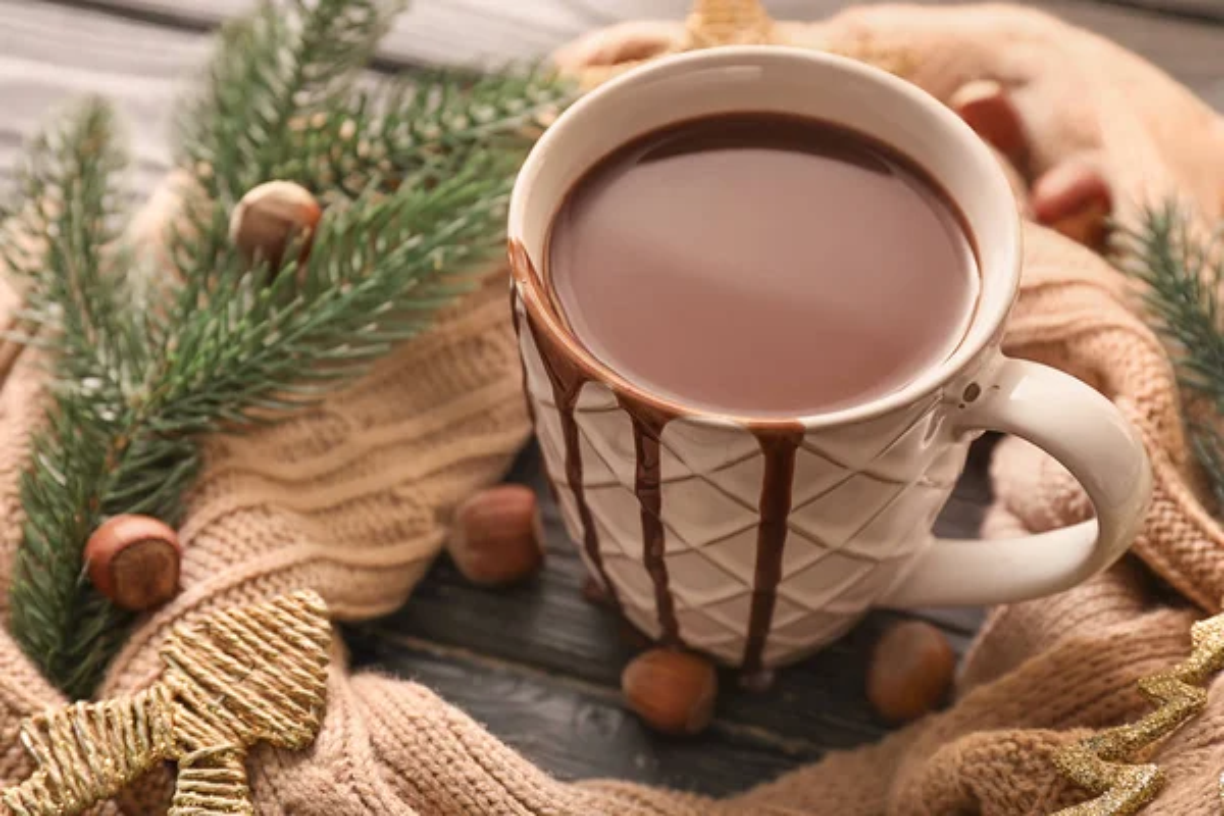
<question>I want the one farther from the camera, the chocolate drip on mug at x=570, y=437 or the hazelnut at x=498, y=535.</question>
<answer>the hazelnut</answer>
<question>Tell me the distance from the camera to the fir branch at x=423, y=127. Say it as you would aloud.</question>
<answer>four hundred forty-seven millimetres</answer>
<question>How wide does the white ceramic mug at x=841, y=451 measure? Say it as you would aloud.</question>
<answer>ninety-six millimetres</answer>
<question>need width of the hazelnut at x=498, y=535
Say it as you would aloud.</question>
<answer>twenty millimetres</answer>
